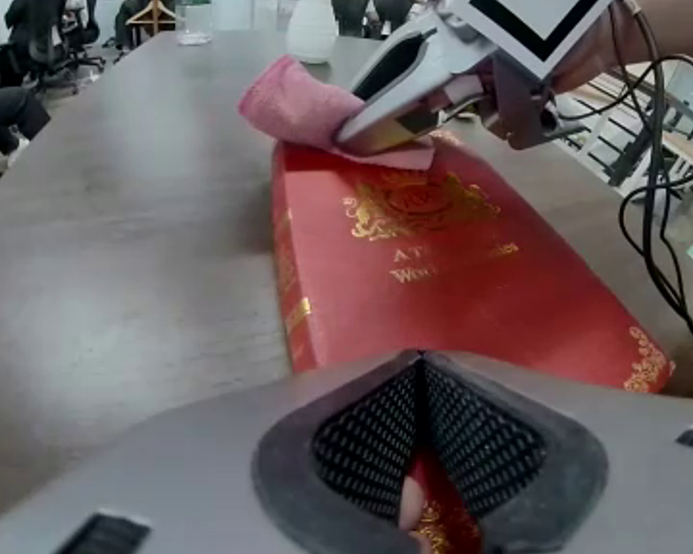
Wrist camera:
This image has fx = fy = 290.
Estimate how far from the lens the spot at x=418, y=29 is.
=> I'd say 14.6 cm.
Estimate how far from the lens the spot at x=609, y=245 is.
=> I'd say 24.3 cm.
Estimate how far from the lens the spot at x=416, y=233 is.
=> I'd say 16.2 cm.
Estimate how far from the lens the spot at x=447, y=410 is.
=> I'd say 9.8 cm.
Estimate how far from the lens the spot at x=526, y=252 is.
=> I'd say 15.5 cm.
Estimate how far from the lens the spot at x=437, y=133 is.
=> I'd say 24.4 cm.
